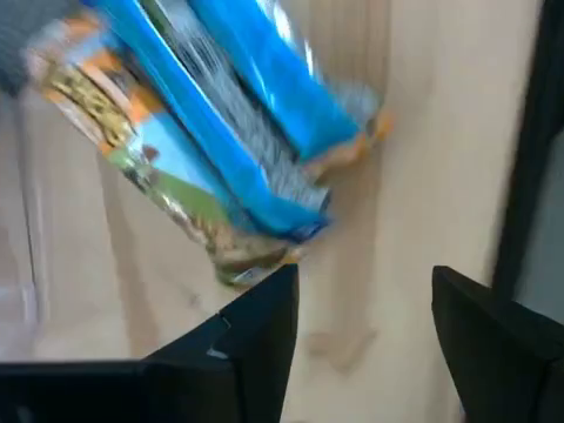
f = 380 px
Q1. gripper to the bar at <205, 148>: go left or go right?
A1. left

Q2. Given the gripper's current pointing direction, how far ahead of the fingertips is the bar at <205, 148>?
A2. about 45 mm

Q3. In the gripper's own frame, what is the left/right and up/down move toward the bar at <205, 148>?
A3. 57 mm left / 31 mm up

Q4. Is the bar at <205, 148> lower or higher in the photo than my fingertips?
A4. higher

